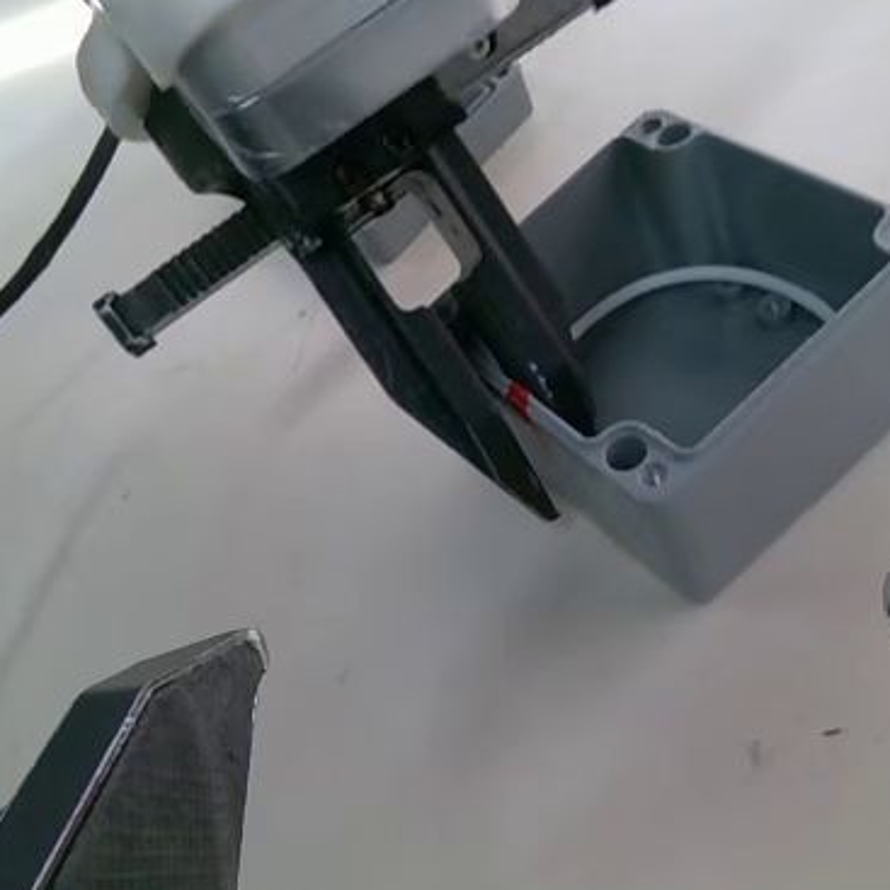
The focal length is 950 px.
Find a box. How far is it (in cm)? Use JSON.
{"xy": [794, 476], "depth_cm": 18.1}
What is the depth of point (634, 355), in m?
0.223
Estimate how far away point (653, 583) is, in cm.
19.7
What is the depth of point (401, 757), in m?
0.197
